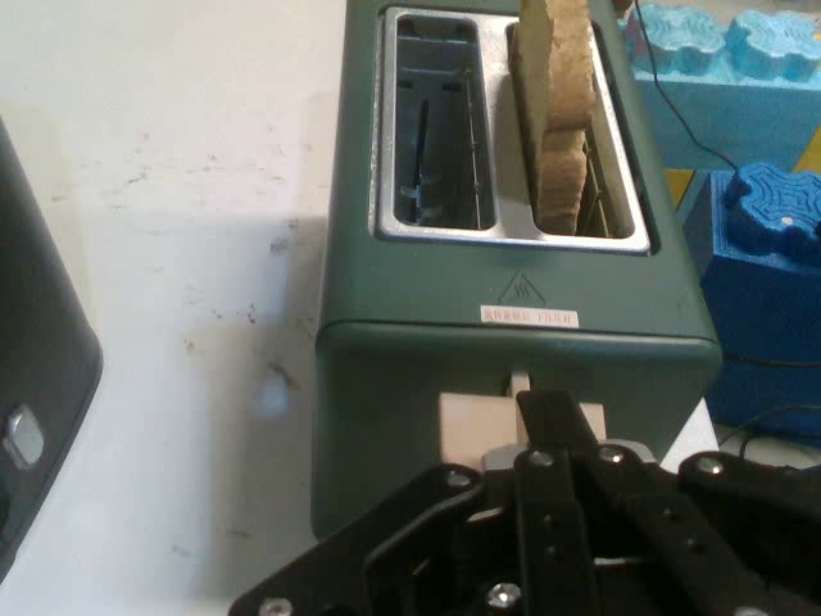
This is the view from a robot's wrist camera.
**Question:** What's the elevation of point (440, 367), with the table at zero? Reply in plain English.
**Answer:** Relative to the table, the height of point (440, 367) is 14.3 centimetres.

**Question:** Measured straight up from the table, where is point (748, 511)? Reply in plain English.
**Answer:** Point (748, 511) is 21.4 centimetres above the table.

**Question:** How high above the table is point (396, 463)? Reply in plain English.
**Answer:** Measured up from the table, point (396, 463) is at 8.2 centimetres.

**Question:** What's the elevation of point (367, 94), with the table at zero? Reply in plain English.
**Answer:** Measured up from the table, point (367, 94) is at 15.4 centimetres.

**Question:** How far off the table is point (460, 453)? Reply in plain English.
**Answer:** Measured up from the table, point (460, 453) is at 13.9 centimetres.

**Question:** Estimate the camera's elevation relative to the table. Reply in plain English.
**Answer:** The camera is 33.0 centimetres above the table.

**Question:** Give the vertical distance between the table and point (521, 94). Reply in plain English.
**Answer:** Measured up from the table, point (521, 94) is at 15.6 centimetres.

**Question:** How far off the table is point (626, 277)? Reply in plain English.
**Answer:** Point (626, 277) is 15.4 centimetres above the table.

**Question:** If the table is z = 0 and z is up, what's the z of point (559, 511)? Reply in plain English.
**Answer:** Point (559, 511) is 22.3 centimetres above the table.

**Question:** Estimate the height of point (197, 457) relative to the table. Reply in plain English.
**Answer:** Measured up from the table, point (197, 457) is at 0.0 centimetres.

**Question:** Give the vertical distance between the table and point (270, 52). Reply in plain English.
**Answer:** Measured up from the table, point (270, 52) is at 0.0 centimetres.

